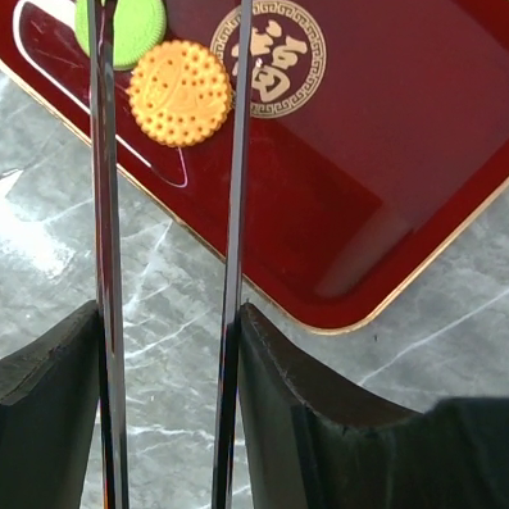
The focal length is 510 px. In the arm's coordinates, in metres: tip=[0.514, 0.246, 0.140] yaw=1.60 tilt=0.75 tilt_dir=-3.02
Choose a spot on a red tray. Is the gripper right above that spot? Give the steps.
Red tray: at (407, 112)
Where the gripper would land: (199, 256)
Gap right in the image ≈ 0.099 m
Gap up in the image ≈ 0.070 m
Image right, in the arm's axes = (cos(yaw), sin(yaw)) = (cos(1.60), sin(1.60)) = (-0.029, 1.000)
Image up, in the arm's axes = (-sin(yaw), cos(yaw)) = (-1.000, -0.029)
Move = gap right × image right + gap up × image up = 0.099 × (-0.029, 1.000) + 0.070 × (-1.000, -0.029) = (-0.073, 0.097) m
Target = tip + move = (0.514, 0.246) + (-0.073, 0.097) = (0.441, 0.343) m
Distance to move = √((-0.073)² + 0.097²) = 0.121 m
Lined up (within 0.02 m)? 0.121 ≥ 0.02, so no
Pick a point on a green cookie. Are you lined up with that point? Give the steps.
Green cookie: at (122, 18)
Where the gripper would land: (199, 256)
Gap right in the image ≈ -0.035 m
Gap up in the image ≈ 0.114 m
Image right, in the arm's axes = (cos(yaw), sin(yaw)) = (cos(1.60), sin(1.60)) = (-0.029, 1.000)
Image up, in the arm's axes = (-sin(yaw), cos(yaw)) = (-1.000, -0.029)
Move = gap right × image right + gap up × image up = -0.035 × (-0.029, 1.000) + 0.114 × (-1.000, -0.029) = (-0.113, -0.038) m
Target = tip + move = (0.514, 0.246) + (-0.113, -0.038) = (0.401, 0.208) m
Distance to move = √((-0.113)² + (-0.038)²) = 0.119 m
Lined up (within 0.02 m)? 0.119 ≥ 0.02, so no
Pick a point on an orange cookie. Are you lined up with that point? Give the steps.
Orange cookie: at (180, 91)
Where the gripper would land: (199, 256)
Gap right in the image ≈ -0.008 m
Gap up in the image ≈ 0.080 m
Image right, in the arm's axes = (cos(yaw), sin(yaw)) = (cos(1.60), sin(1.60)) = (-0.029, 1.000)
Image up, in the arm's axes = (-sin(yaw), cos(yaw)) = (-1.000, -0.029)
Move = gap right × image right + gap up × image up = -0.008 × (-0.029, 1.000) + 0.080 × (-1.000, -0.029) = (-0.080, -0.010) m
Target = tip + move = (0.514, 0.246) + (-0.080, -0.010) = (0.434, 0.236) m
Distance to move = √((-0.080)² + (-0.010)²) = 0.081 m
Lined up (within 0.02 m)? 0.081 ≥ 0.02, so no
